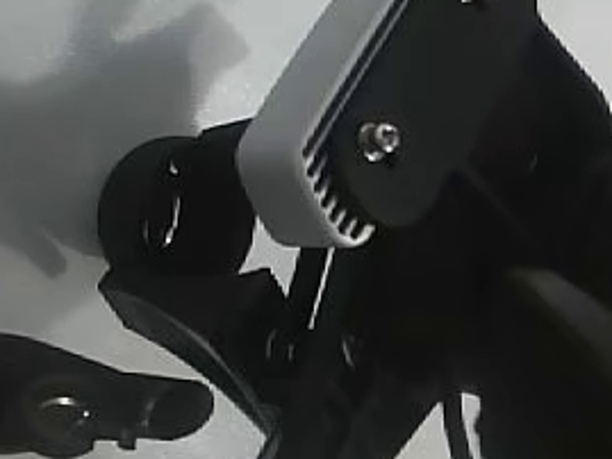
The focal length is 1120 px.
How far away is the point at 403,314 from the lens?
225 millimetres

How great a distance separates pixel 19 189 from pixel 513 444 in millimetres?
235

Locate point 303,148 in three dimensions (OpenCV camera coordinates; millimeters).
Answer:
(0, -13, 190)

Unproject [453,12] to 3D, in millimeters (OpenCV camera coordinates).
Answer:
(27, -39, 206)

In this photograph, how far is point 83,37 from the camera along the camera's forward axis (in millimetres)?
335

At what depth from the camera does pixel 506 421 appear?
121 mm

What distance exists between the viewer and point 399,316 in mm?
226

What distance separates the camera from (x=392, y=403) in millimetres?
228

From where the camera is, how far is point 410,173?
0.663ft

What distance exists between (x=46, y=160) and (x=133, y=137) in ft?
0.098

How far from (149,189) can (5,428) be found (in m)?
0.093

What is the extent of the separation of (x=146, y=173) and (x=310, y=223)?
0.140 m

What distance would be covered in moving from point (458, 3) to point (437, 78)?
1.5 centimetres

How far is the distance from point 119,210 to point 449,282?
0.459 ft

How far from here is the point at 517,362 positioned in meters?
0.117

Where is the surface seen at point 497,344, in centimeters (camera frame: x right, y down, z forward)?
(1.9, 1.1, 12.3)

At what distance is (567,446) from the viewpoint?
107mm

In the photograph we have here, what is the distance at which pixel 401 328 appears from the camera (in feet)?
0.740
